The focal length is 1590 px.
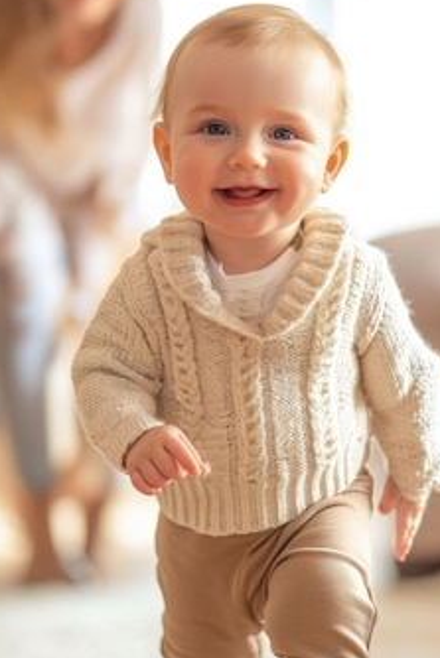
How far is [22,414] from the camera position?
2.21 metres

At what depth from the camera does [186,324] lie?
111 centimetres

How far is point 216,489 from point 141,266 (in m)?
0.17

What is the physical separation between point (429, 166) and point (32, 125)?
236 cm

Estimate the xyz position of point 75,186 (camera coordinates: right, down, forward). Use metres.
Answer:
(-0.20, -0.20, 2.25)

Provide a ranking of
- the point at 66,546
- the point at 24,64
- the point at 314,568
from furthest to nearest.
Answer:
the point at 66,546 > the point at 24,64 > the point at 314,568

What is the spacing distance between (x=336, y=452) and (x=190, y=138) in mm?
244

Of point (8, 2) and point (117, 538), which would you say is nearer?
point (8, 2)

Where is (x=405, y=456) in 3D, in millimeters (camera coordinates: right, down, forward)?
(135, 92, 1149)

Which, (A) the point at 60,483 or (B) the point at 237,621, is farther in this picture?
(A) the point at 60,483

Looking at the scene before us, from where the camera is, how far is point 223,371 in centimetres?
111

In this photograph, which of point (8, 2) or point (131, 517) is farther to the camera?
point (131, 517)

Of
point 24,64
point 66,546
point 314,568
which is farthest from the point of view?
point 66,546

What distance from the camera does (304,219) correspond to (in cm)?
116

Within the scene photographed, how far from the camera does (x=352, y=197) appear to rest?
4.41 m

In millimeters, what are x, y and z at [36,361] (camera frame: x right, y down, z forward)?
(-254, 45, 2213)

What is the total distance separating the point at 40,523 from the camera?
7.32 ft

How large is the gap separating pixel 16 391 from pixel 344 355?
1.15 m

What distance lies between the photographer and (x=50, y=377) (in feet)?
7.39

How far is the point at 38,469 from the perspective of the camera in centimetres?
222

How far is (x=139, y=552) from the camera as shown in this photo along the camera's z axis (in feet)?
8.42

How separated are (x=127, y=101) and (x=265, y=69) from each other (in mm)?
1173

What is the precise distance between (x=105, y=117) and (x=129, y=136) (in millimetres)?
42
